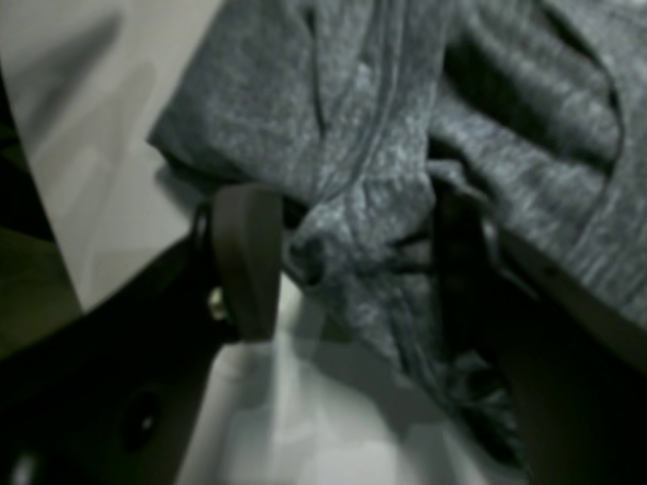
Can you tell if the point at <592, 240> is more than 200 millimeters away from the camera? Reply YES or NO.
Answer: NO
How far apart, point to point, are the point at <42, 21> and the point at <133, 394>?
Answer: 296 millimeters
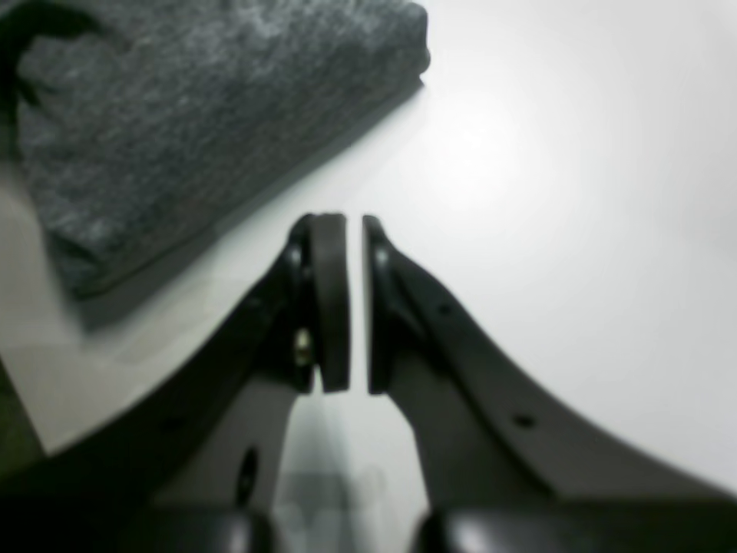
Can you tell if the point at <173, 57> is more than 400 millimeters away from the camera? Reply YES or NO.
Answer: NO
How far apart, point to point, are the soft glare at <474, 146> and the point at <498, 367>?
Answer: 151 millimeters
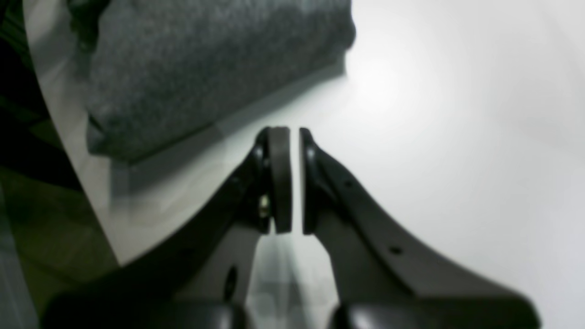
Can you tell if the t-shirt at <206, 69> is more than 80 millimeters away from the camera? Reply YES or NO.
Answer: YES
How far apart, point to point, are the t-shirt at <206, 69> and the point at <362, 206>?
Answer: 137 millimeters
